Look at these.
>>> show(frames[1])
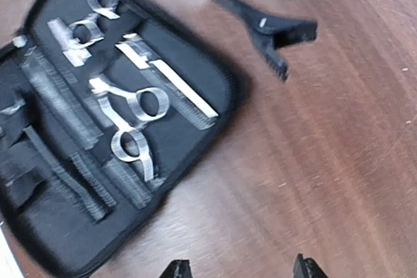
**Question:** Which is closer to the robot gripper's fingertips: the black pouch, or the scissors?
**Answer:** scissors

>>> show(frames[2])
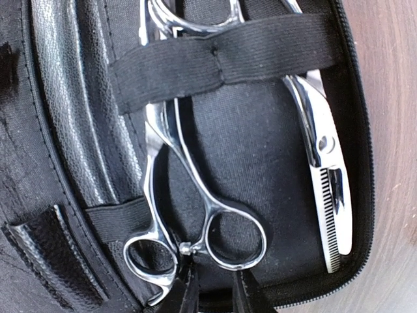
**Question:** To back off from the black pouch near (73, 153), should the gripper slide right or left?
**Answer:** right

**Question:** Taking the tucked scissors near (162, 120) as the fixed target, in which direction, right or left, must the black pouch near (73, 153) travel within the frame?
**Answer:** right

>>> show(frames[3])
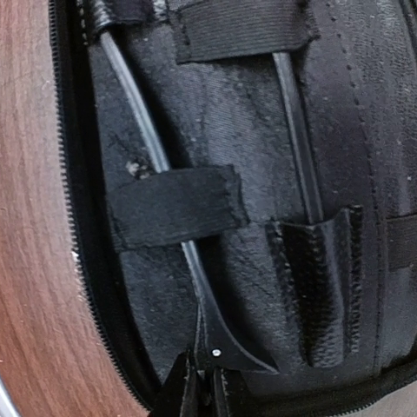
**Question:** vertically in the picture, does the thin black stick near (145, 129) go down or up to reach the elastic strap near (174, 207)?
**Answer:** down

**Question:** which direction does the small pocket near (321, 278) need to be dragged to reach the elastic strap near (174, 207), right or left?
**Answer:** left

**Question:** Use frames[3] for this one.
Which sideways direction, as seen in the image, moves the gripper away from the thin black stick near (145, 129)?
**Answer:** right

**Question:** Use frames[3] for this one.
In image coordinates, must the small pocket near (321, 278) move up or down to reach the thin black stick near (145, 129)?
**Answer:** up

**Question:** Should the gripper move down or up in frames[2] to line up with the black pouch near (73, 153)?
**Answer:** up

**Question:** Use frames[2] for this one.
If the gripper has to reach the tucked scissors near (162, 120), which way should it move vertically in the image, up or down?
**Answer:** up

